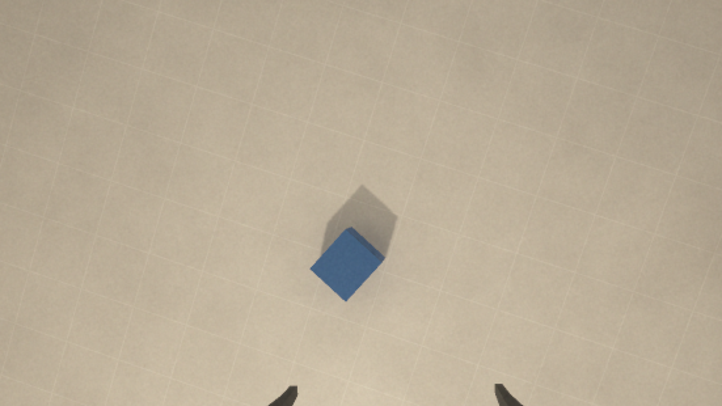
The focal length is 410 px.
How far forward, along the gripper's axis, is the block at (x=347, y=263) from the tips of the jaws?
19.7 cm.
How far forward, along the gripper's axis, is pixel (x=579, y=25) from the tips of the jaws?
21.4 cm.
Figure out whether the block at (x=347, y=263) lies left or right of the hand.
Left.
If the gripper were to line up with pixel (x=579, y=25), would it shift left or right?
Right.
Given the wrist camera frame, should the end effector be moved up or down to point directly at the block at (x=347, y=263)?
Up.
